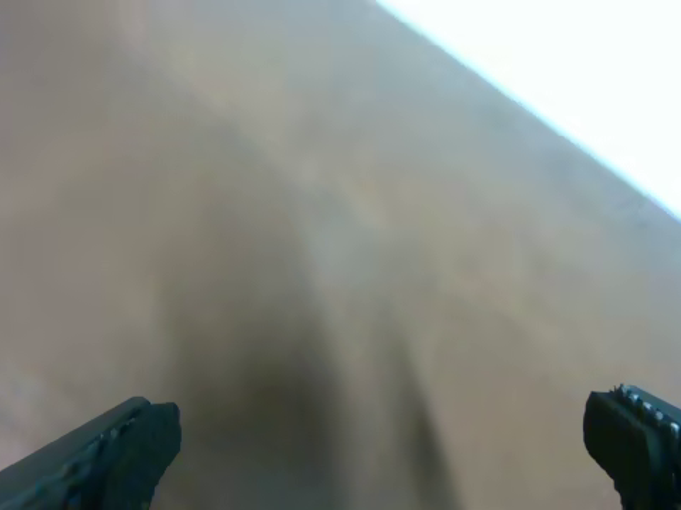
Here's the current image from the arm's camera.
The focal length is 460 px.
(1) Estimate depth: the surface at (51, 397). Measure in m.
Solution: 0.168 meters
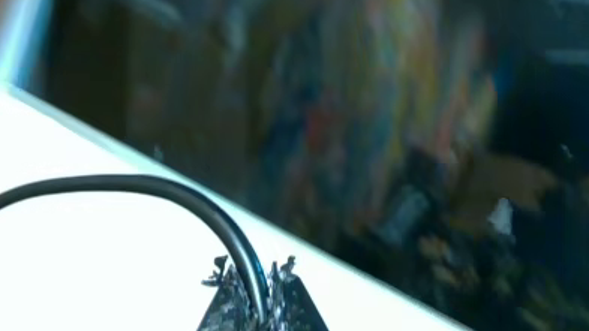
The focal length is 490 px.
(2) Estimate depth: the surface at (358, 327). Measure in m.
Solution: 0.466 meters
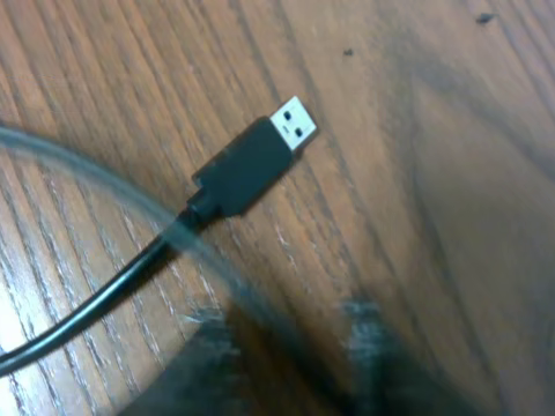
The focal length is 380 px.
(3) Estimate depth: the surface at (303, 101). Measure in m.
Solution: 0.122 meters
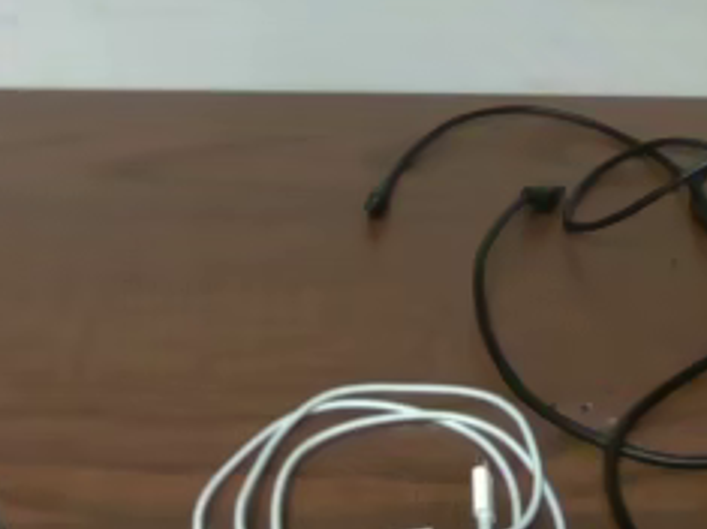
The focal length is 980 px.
(4) Estimate depth: the surface at (389, 425). Measure in m.
Solution: 0.354 meters
